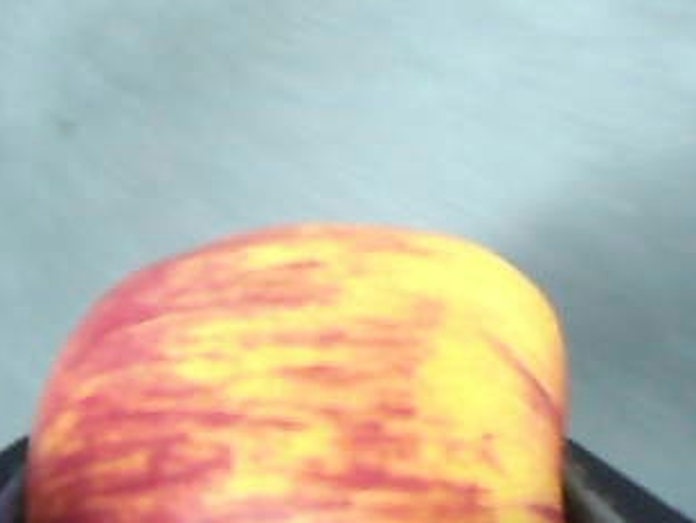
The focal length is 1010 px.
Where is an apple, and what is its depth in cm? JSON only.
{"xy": [296, 479], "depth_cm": 9.2}
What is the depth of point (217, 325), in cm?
10.3
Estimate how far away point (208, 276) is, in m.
0.110
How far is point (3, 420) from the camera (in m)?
0.285
